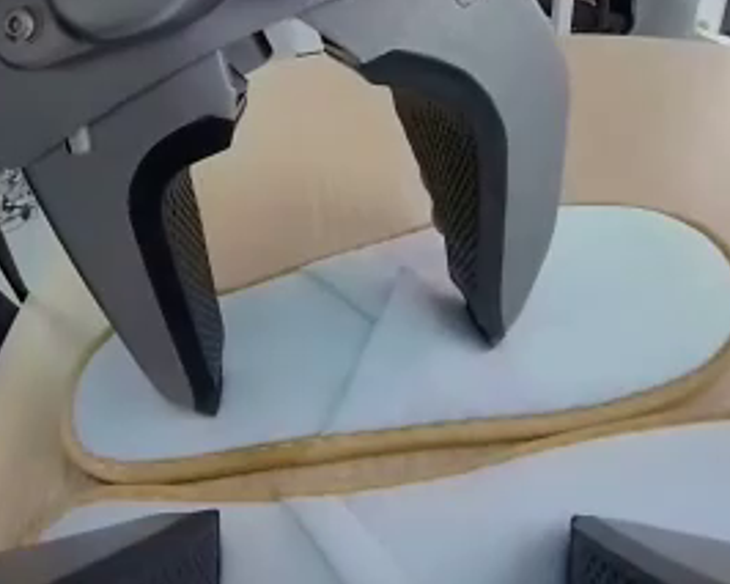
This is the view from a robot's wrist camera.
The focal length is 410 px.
Find the distance between the surface at (552, 557) and the camera. I need it in millimetres. Reply in plain English.
Seen from the camera, the surface at (552, 557) lies at a depth of 79 mm.
How far does the surface at (281, 165) lie from the point of view of this shot (millimetres)? Reply in plain English.
Relative to the camera, the surface at (281, 165) sits at a depth of 253 mm.
How far back from the lens is the surface at (64, 231) (millimetres)? Reply in plain English.
The camera's distance to the surface at (64, 231) comes out to 81 mm.
is the surface at (533, 426) further away than 50 mm from cam
yes
Say how far the surface at (533, 426) is from the surface at (64, 231). I need it in millimetres. Reply in plain English.
The segment joining the surface at (533, 426) and the surface at (64, 231) has a length of 122 mm.
